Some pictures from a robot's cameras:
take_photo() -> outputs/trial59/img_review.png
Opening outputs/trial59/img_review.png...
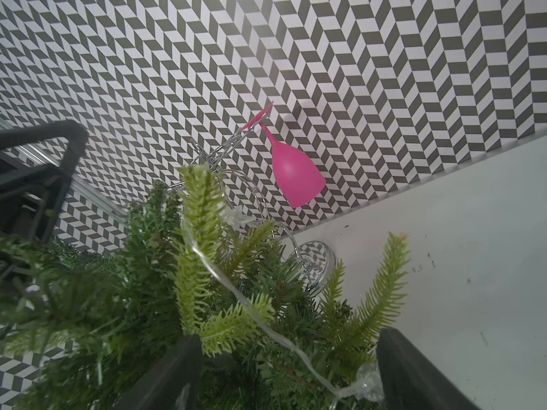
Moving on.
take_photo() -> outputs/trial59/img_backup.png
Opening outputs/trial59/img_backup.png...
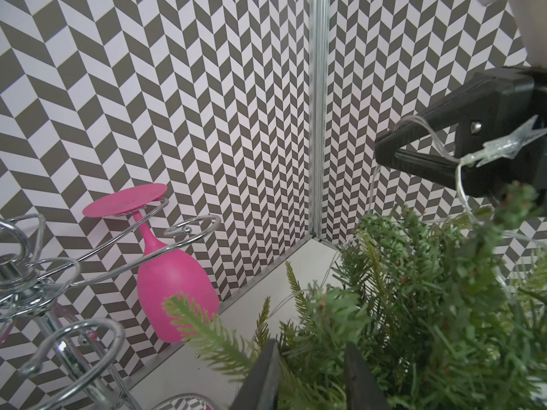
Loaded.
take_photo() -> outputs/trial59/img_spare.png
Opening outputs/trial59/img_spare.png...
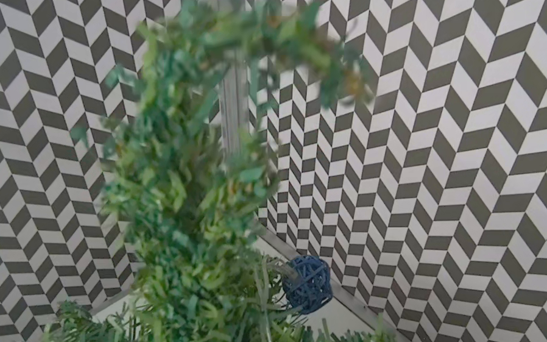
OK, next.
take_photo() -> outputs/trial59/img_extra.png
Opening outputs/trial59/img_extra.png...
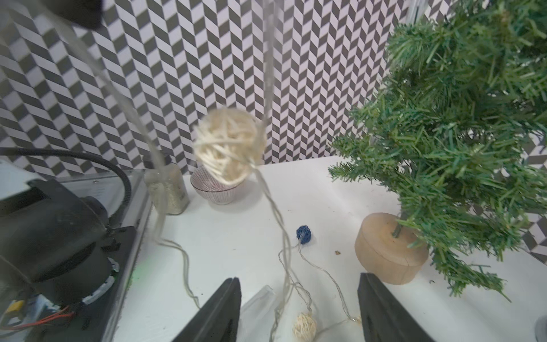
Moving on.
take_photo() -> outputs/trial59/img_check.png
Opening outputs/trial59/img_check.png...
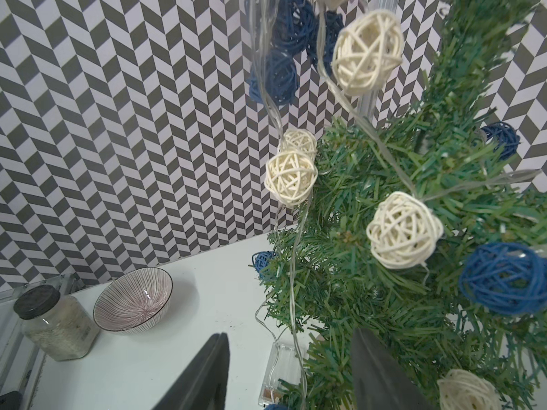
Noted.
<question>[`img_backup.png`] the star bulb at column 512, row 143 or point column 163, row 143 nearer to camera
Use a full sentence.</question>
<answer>Of the star bulb at column 512, row 143 and point column 163, row 143, the one in front from the camera's view is the star bulb at column 512, row 143.</answer>
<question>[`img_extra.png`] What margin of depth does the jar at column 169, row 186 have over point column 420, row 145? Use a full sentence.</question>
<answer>Depth-wise, the jar at column 169, row 186 exceeds point column 420, row 145 by 16.6 centimeters.</answer>
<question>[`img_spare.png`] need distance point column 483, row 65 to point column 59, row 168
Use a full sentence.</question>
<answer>Between point column 483, row 65 and point column 59, row 168, the distance is 45.3 centimeters.</answer>
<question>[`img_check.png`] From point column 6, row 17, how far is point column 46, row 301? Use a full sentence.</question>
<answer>Point column 6, row 17 and point column 46, row 301 sit about 33.8 centimeters from each other.</answer>
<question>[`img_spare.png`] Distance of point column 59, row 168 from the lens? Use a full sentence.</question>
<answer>Judging by eye, point column 59, row 168 is 47.7 centimeters from the camera.</answer>
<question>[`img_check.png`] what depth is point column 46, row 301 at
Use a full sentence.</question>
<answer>The distance between the lens and point column 46, row 301 is 28.2 centimeters.</answer>
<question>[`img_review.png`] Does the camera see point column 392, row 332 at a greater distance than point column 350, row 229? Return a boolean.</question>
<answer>False</answer>
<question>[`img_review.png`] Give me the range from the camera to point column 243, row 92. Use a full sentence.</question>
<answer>The z-distance from the camera to point column 243, row 92 is 47.0 centimeters.</answer>
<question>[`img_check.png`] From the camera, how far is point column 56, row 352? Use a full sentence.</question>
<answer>Along the camera's viewing axis, point column 56, row 352 is 31.3 centimeters out.</answer>
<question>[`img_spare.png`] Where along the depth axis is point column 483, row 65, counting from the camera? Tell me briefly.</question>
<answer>The depth of point column 483, row 65 is 37.8 centimeters.</answer>
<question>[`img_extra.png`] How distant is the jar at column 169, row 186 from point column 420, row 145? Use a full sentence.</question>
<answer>distance from point column 420, row 145 to the jar at column 169, row 186 is roughly 38.2 centimeters</answer>
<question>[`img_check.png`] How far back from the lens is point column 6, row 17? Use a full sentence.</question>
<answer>The distance from the camera to point column 6, row 17 comes out to 27.2 centimeters.</answer>
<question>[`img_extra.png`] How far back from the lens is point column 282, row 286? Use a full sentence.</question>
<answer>Along the camera's viewing axis, point column 282, row 286 is 30.0 centimeters out.</answer>
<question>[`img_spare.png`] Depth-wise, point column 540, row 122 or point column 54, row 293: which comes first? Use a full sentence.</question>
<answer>Of point column 540, row 122 and point column 54, row 293, nearest the camera position is point column 540, row 122.</answer>
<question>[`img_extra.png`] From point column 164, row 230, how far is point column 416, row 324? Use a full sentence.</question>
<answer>Measured in 3D, the distance from point column 164, row 230 to point column 416, row 324 is 39.7 centimeters.</answer>
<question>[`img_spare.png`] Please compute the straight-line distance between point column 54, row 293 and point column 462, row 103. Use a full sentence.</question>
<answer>From point column 54, row 293 to point column 462, row 103 it is 54.2 centimeters.</answer>
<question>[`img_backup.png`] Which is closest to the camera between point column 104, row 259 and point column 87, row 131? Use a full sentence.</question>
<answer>Between point column 104, row 259 and point column 87, row 131, the one closer to the camera is point column 87, row 131.</answer>
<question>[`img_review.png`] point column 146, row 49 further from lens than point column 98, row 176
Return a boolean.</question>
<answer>False</answer>
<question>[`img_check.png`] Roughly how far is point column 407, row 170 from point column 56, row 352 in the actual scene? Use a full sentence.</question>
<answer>distance from point column 407, row 170 to point column 56, row 352 is roughly 48.1 centimeters</answer>
